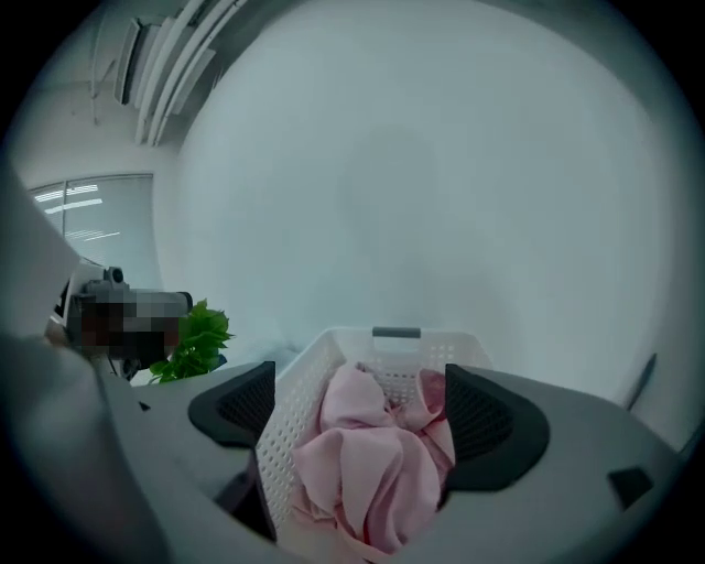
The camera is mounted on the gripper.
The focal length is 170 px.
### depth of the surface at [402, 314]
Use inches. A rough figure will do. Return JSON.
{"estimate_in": 15}

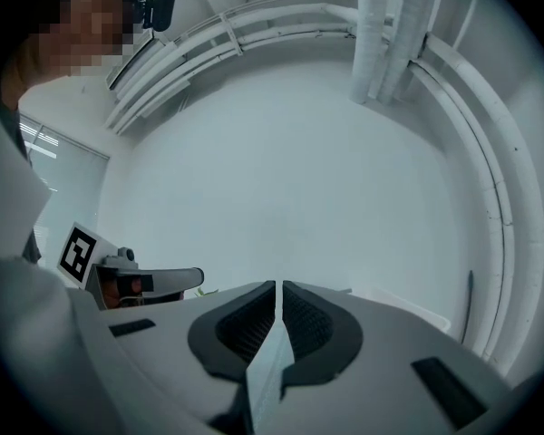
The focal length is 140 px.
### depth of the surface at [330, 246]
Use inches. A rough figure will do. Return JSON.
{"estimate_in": 23}

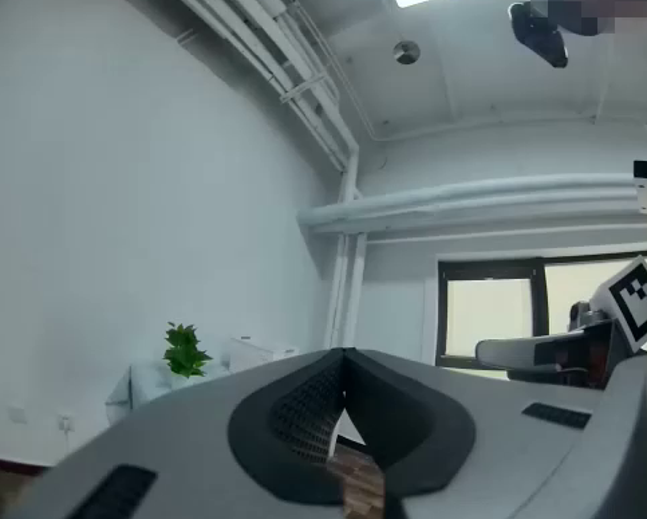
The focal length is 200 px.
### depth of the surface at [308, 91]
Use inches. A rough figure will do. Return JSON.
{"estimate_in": 59}

